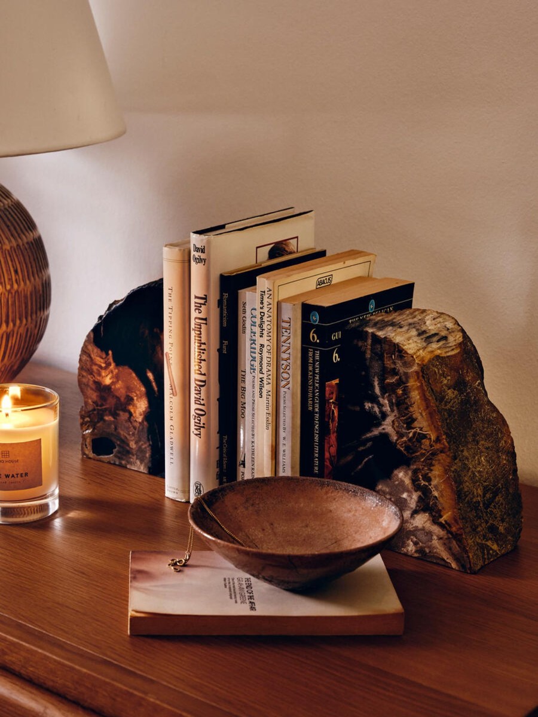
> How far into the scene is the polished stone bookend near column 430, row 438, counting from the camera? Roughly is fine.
37 inches.
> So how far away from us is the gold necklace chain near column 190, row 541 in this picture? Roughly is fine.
38 inches.
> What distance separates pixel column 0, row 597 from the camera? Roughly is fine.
36 inches.
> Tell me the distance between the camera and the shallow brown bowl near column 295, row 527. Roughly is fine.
38 inches.
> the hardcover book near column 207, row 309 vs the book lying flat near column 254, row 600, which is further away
The hardcover book.
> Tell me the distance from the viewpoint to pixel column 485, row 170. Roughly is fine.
44 inches.
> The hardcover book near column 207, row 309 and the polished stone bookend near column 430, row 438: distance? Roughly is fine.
8 inches.
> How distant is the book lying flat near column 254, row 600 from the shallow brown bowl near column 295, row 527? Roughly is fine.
3 inches.
